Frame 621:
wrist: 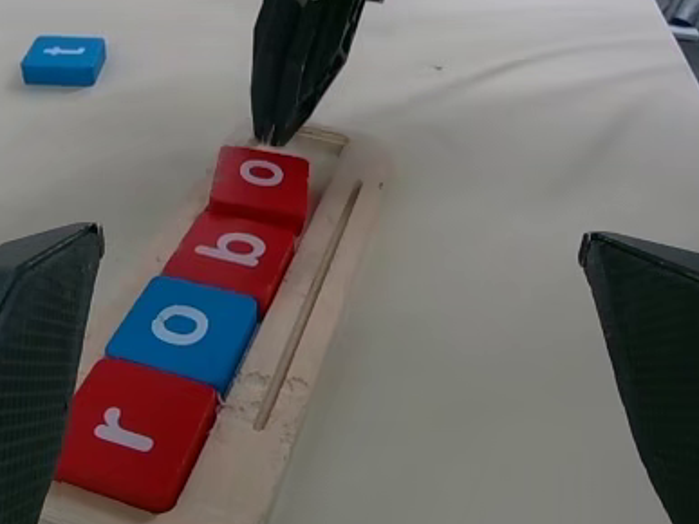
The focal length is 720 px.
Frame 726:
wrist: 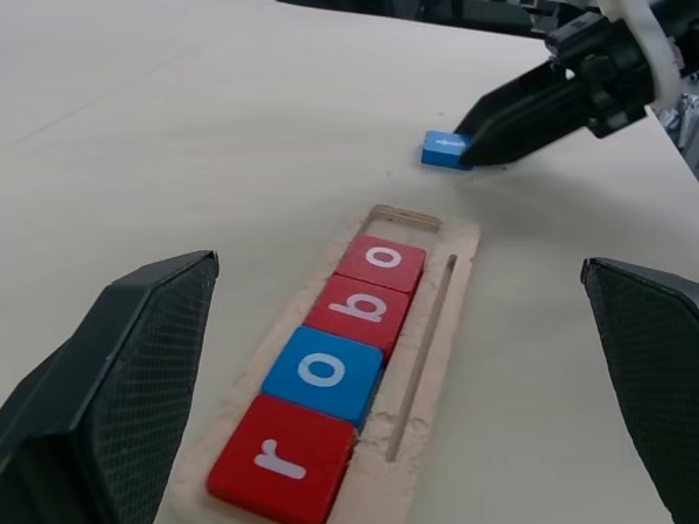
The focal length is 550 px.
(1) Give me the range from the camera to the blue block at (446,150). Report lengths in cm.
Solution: 30.3 cm
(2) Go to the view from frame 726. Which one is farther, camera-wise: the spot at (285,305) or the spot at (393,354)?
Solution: the spot at (285,305)
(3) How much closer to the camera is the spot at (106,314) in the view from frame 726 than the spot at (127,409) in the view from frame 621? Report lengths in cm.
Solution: 8.2 cm
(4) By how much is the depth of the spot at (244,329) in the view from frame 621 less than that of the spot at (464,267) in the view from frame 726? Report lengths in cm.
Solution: 5.1 cm
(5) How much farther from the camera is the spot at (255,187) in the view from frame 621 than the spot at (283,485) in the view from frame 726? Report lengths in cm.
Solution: 8.6 cm
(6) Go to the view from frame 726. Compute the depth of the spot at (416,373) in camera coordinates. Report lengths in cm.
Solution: 17.7 cm
